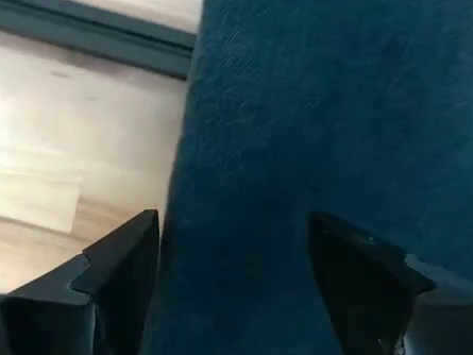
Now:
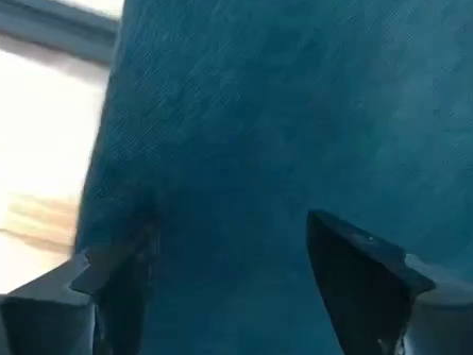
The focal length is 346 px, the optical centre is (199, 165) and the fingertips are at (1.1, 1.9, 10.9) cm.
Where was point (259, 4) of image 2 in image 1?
[336, 7]
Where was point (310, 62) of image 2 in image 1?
[390, 63]
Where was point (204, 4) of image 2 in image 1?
[282, 10]
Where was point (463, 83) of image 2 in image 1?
out of view
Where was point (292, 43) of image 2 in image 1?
[371, 44]
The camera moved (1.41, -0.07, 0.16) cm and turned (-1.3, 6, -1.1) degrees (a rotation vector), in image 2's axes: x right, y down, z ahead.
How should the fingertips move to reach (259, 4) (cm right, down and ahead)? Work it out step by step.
In image 1: (336, 7)
Lens distortion: small
Corrected for the turn = (336, 7) rotated by (1.3, -6, 1.1) degrees = (300, 5)
Shift in x = 300 - 259 = 41 px
Pixels from centre = 300 - 199 = 101 px
Depth = (focal length * move right - pixels from centre * move ahead) / shift = (346 * 1.41 - 101 * 0.16) / 41 = (487.86 - 16.16) / 41 = 471.7 / 41 = 11.5 cm
Right of the camera = (x - centre x) * depth / focal length = (259 - 199) * 11.5 / 346 = 2.0 cm
Down from the camera = (y - centre y) * depth / focal length = (4 - 165) * 11.5 / 346 = -5.4 cm
Offset = (right, down, depth) - fingertips = (2.0, -5.4, 11.5) - (1.1, 1.9, 10.9) = (0.9, -7.3, 0.6) cm
If I closed now, would that point be between the fingertips? no
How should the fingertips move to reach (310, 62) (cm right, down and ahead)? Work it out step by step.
In image 1: (390, 63)
Lens distortion: small
Corrected for the turn = (390, 63) rotated by (1.3, -6, 1.1) degrees = (348, 63)
Shift in x = 348 - 310 = 38 px
Pixels from centre = 348 - 199 = 149 px
Depth = (focal length * move right - pixels from centre * move ahead) / shift = (346 * 1.41 - 149 * 0.16) / 38 = (487.86 - 23.84) / 38 = 464.02 / 38 = 12.2 cm
Right of the camera = (x - centre x) * depth / focal length = (310 - 199) * 12.2 / 346 = 3.9 cm
Down from the camera = (y - centre y) * depth / focal length = (62 - 165) * 12.2 / 346 = -3.6 cm
Offset = (right, down, depth) - fingertips = (3.9, -3.6, 12.2) - (1.1, 1.9, 10.9) = (2.8, -5.5, 1.3) cm
If I closed now, would that point be between the fingertips? no
